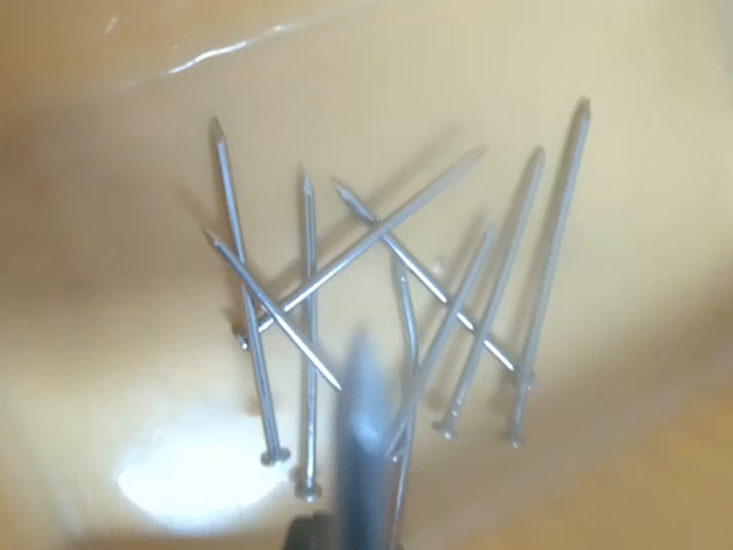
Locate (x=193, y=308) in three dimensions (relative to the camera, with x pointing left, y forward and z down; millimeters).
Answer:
(42, 140, 7)

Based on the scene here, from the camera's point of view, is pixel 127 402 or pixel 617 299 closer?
pixel 127 402

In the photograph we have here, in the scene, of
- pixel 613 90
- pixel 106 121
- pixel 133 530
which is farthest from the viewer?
pixel 613 90

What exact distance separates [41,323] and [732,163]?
19.6 cm

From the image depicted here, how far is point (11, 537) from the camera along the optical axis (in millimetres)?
126

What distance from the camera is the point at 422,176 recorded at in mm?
152

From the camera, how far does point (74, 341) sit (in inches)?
5.22

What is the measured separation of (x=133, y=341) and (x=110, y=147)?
0.042m

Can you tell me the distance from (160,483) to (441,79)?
11.7 centimetres

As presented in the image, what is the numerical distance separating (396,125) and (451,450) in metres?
0.084

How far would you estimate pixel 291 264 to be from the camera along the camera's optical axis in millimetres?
145

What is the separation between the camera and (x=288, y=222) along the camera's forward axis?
0.469ft

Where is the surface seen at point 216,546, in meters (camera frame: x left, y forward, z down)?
(0.038, 0.153, 0.062)

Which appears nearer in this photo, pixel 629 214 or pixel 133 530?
pixel 133 530

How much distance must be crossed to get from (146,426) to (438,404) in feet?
0.248

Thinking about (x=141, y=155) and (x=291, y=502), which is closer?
(x=141, y=155)

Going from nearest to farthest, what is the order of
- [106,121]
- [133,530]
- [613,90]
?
[106,121]
[133,530]
[613,90]

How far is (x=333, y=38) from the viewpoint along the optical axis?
0.137m

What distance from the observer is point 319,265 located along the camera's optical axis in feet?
0.485

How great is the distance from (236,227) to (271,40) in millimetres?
42

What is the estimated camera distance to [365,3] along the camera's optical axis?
138mm

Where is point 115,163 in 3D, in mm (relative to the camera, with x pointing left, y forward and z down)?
(57, 127, -24)

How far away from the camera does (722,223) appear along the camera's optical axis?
7.32 inches
